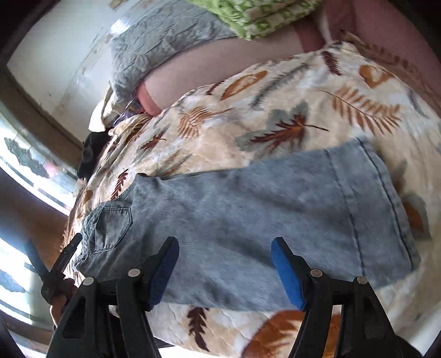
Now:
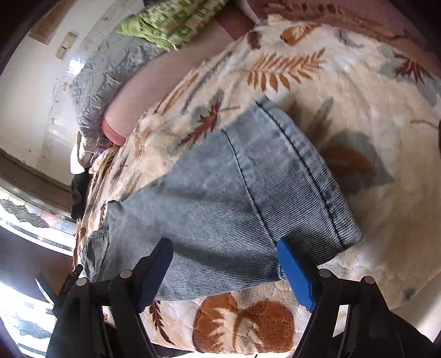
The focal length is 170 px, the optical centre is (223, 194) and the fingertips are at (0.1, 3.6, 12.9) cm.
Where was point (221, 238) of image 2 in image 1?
[318, 253]
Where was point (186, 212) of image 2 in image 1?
[280, 221]
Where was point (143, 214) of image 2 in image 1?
[199, 205]
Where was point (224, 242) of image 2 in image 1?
[321, 257]
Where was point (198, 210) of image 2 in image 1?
[297, 223]
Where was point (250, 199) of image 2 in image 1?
[351, 224]
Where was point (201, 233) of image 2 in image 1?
[295, 247]
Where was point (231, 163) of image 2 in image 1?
[332, 186]
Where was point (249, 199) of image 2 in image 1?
[349, 224]
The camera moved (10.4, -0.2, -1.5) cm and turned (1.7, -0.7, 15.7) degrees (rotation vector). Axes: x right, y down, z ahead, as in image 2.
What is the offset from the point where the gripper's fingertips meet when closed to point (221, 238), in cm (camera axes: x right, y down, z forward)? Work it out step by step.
Same point in image 1: (318, 253)
Lens distortion: too large to triangulate
Estimated depth ≈ 14.2 cm
Right of the camera = (x - centre x) * depth / focal length = (221 - 223) * 14.2 / 170 = -0.2 cm
Down from the camera = (y - centre y) * depth / focal length = (238 - 194) * 14.2 / 170 = 3.7 cm
From the fingertips = (right, down, depth) - fingertips = (-0.2, 3.7, 14.2) - (0.1, 3.6, 12.9) = (-0.3, 0.1, 1.3) cm
Between the fingers? maybe
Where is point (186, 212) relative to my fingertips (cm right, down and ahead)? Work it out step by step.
Same point in image 1: (280, 221)
Lens distortion: small
Corrected for the turn = (280, 221) rotated by (-1.7, 0.7, -15.7) degrees = (288, 209)
Parallax in x = 288 - 186 = 102 px
Pixels from centre = 288 - 223 = 65 px
Depth = (focal length * move right - pixels from centre * move ahead) / parallax = (170 * 10.4 - 65 * (-1.5)) / 102 = (1768 - (-97.5)) / 102 = 1865.5 / 102 = 18.3 cm
Right of the camera = (x - centre x) * depth / focal length = (186 - 223) * 18.3 / 170 = -4.0 cm
Down from the camera = (y - centre y) * depth / focal length = (212 - 194) * 18.3 / 170 = 1.9 cm
From the fingertips = (right, down, depth) - fingertips = (-4.0, 1.9, 18.3) - (0.1, 3.6, 12.9) = (-4.1, -1.7, 5.4) cm
Between the fingers? no
